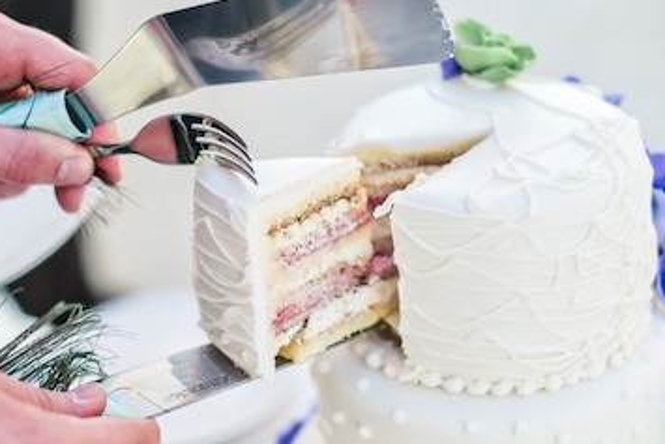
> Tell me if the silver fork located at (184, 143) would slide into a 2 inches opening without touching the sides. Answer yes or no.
Yes
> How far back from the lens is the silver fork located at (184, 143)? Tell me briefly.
About 29 inches from the camera.
